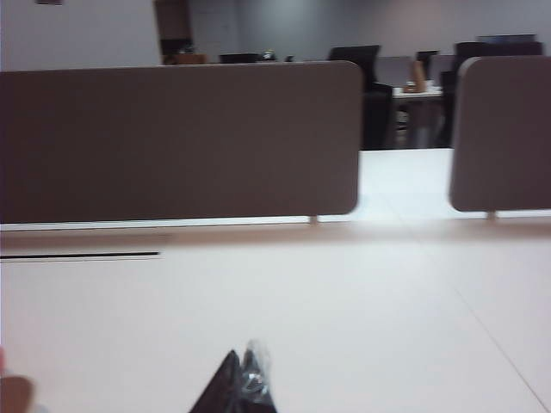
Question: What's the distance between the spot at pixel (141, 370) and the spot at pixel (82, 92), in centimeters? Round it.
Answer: 56 centimeters.

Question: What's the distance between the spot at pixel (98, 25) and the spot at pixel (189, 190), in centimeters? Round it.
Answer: 182 centimeters.

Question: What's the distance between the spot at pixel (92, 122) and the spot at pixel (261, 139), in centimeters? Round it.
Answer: 34 centimeters.

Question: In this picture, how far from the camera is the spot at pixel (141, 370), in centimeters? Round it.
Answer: 48 centimeters.

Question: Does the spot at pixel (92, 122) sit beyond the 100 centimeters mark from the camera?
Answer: Nope.

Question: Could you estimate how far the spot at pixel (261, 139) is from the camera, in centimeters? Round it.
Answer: 82 centimeters.

